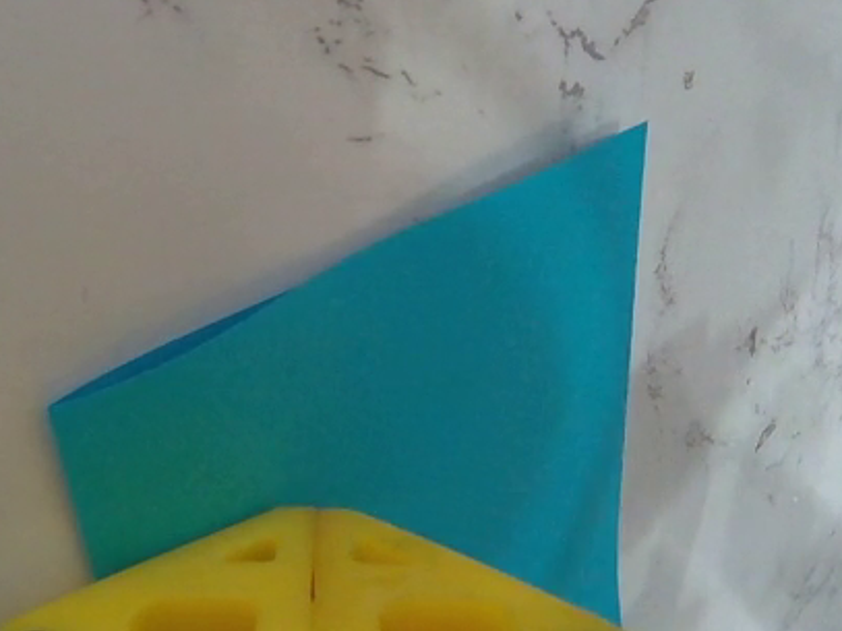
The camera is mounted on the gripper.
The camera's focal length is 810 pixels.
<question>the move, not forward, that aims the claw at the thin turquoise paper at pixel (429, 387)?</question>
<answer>Right 1.4 centimeters, up 1.3 centimeters.</answer>
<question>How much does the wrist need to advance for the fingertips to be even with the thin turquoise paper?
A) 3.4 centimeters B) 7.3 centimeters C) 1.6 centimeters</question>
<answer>C) 1.6 centimeters</answer>
